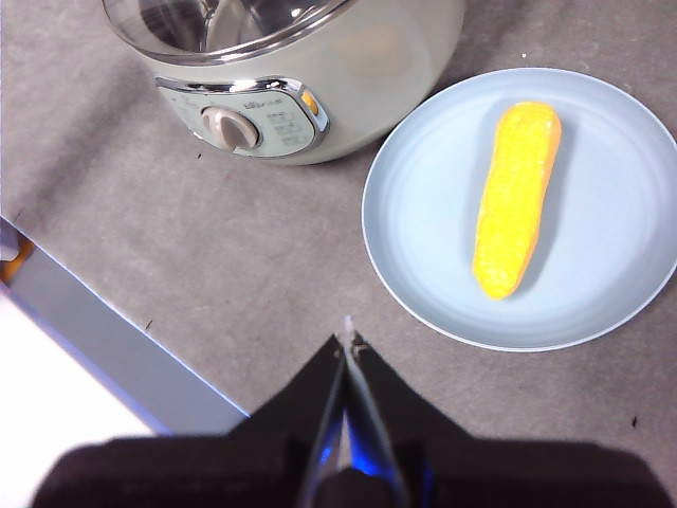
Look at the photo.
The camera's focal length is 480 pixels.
Query: Could you tell me how far apart point (30, 377) and point (358, 456) really are?
[A] 21.7 cm [B] 41.8 cm
Result: B
Query: How far from the camera would you say point (229, 168) is?
[A] 259.1 cm [B] 77.4 cm [C] 141.6 cm [D] 42.3 cm
Result: D
Query: Which one's further back, point (358, 456) or point (574, 151)?
[A] point (358, 456) [B] point (574, 151)
Result: B
Query: How far is point (388, 377) from me, looking through this camera?
[A] 14.5 cm [B] 10.2 cm [C] 20.6 cm
Result: B
Query: Report the depth value at point (30, 377).
[A] 62.6 cm [B] 27.2 cm [C] 17.9 cm [D] 41.2 cm
Result: D
Query: How far away does point (520, 73) sit from the point where this was shot?
[A] 63.7 cm [B] 18.3 cm [C] 34.2 cm
Result: C
